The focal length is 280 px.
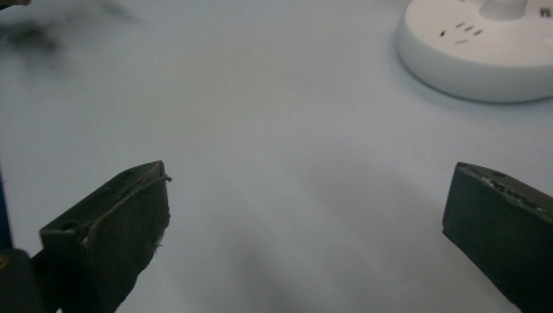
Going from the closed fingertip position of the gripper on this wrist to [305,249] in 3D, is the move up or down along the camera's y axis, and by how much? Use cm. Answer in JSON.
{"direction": "down", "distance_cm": 3.9}

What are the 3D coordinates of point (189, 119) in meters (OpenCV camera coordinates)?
(-0.065, -0.028, 0.213)

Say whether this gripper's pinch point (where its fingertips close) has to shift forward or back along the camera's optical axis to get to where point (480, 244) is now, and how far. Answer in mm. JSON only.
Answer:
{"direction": "back", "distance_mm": 37}

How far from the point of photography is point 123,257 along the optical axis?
66 mm

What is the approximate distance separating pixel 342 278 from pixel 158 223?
8.7 cm

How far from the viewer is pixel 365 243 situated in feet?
0.447

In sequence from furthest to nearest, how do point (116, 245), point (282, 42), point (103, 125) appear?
point (282, 42), point (103, 125), point (116, 245)

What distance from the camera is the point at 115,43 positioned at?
309mm

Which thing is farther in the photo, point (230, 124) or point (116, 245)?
point (230, 124)

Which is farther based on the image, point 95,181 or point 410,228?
point 95,181

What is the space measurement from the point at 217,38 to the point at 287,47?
78 mm

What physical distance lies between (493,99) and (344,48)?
11.4 cm

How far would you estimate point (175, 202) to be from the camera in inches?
6.64

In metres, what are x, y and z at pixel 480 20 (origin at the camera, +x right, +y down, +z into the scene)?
(0.131, -0.087, 0.180)

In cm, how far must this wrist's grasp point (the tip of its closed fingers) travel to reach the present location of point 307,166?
5.8

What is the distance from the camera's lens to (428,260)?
12.7 cm

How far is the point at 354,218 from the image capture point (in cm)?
14.5

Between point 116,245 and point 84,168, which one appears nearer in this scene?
point 116,245

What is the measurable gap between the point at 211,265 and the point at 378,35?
0.219 meters

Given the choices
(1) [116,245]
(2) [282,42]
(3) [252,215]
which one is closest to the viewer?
(1) [116,245]

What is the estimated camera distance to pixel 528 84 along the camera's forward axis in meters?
0.154

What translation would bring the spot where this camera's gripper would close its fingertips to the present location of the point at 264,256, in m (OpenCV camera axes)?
(-0.015, 0.043, 0.028)

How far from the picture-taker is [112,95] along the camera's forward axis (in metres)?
0.249

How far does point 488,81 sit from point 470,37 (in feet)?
0.107

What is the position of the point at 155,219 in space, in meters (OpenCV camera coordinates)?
(-0.034, 0.018, 0.080)

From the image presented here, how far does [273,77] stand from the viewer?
0.228 meters

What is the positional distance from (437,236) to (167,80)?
23.2cm
